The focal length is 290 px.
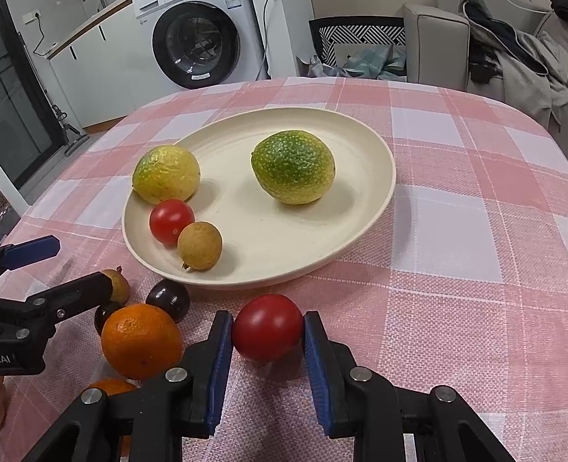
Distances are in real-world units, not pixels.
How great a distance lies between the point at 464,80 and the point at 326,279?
98.8 centimetres

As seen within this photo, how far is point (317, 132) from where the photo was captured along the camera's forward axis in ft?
0.80

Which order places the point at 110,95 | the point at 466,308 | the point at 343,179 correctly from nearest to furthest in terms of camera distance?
the point at 466,308 → the point at 343,179 → the point at 110,95

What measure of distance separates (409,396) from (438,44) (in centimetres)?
100.2

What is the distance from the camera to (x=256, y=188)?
21.2 cm

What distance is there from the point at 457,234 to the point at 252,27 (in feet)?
4.13

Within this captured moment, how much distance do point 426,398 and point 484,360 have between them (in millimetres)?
70

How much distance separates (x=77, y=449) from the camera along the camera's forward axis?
3.7 centimetres

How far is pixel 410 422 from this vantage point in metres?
0.06

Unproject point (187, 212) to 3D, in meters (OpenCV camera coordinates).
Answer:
(-0.061, -0.012, 0.175)

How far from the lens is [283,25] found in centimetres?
99.4

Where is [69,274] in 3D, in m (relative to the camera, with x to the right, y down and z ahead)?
(-0.183, 0.034, 0.191)

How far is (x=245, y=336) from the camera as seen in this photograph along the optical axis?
0.11m

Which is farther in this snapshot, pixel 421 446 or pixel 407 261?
pixel 407 261

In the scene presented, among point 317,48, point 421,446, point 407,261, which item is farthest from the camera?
point 317,48

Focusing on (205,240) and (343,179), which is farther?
(343,179)

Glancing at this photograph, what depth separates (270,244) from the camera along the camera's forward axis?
0.17 meters

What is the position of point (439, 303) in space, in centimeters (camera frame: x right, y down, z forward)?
(8.3, 3.7, 13.1)

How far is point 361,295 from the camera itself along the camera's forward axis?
0.470 feet

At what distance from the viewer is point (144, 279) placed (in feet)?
0.57

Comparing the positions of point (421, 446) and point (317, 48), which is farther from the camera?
point (317, 48)

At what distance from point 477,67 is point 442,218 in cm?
90.4

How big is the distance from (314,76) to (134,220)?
1254 mm
